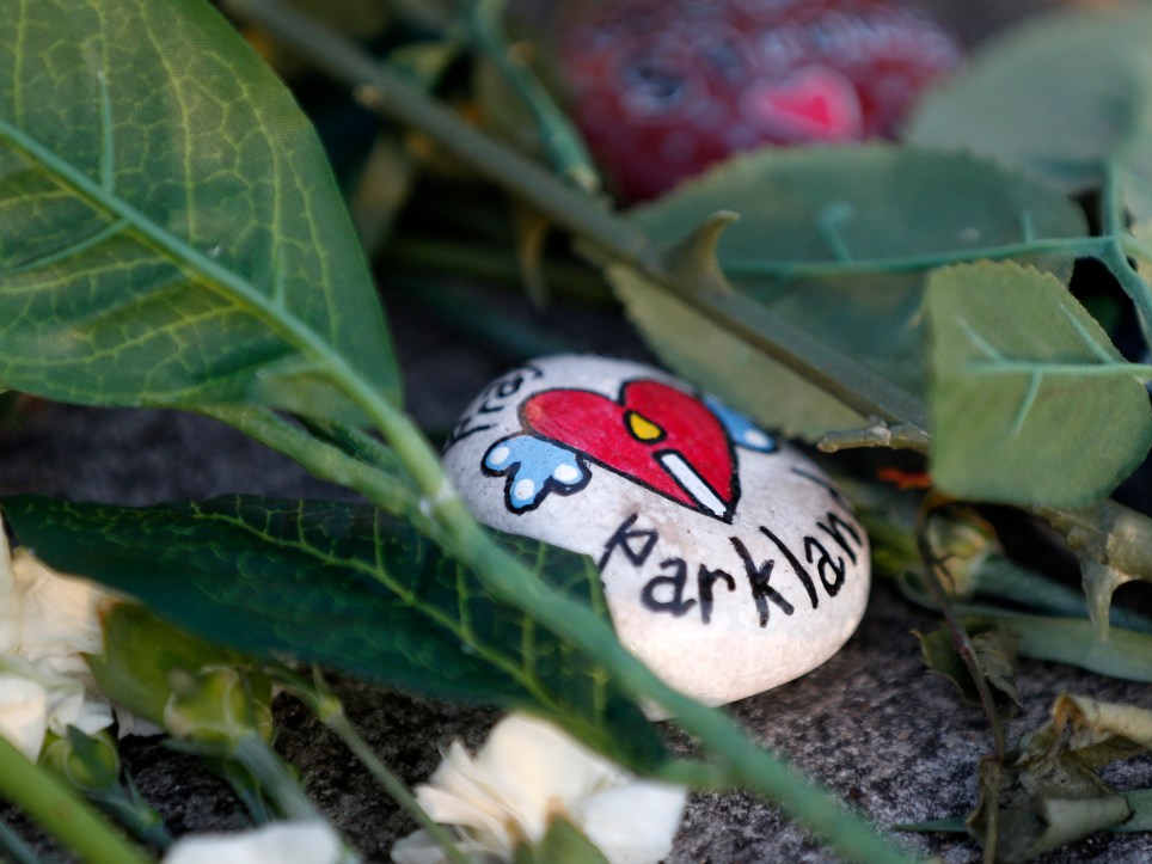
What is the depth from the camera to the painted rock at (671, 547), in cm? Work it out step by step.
Edge pixels: (505, 373), (831, 657)
Physical span across the line of sight ≈ 5.5 cm
Span in pixels = sqrt((831 - 505)^2 + (657 - 373)^2) = 432 px
Focal length ≈ 3420 px
Depth = focal length * physical span / span in pixels = 3420 * 5.5 / 432 = 43.5 cm
